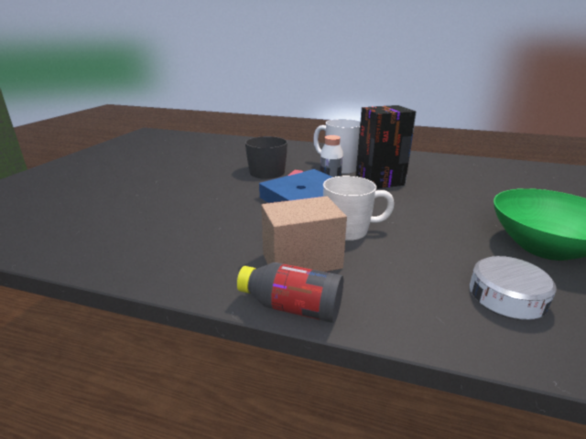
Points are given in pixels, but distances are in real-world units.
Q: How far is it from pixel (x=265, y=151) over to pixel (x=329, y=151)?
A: 129 mm
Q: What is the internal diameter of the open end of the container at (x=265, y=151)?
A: 86 mm
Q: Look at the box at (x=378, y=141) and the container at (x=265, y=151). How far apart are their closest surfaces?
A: 149 mm
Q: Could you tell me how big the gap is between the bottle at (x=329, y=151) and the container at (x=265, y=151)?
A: 78 mm
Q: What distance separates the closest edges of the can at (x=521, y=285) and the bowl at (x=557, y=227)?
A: 47 mm
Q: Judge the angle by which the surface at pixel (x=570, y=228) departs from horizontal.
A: 45 deg
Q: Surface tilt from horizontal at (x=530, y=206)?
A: 54 deg
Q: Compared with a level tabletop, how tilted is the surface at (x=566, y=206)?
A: 60 deg
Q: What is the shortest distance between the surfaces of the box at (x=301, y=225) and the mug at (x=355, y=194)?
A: 21 mm
